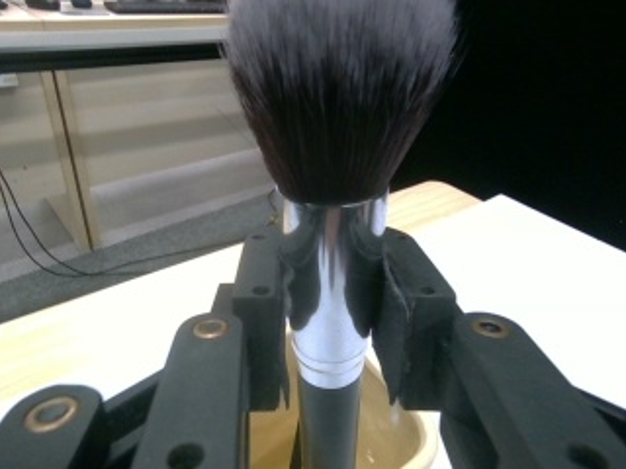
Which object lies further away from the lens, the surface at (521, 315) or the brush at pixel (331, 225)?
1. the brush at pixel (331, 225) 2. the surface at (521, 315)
2

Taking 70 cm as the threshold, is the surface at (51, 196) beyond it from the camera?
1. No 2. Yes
2

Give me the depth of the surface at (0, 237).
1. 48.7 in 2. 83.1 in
1

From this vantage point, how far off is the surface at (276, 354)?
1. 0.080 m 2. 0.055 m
1

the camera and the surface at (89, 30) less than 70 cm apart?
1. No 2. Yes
1

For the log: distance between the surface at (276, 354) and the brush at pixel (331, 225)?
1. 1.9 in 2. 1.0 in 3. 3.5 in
2

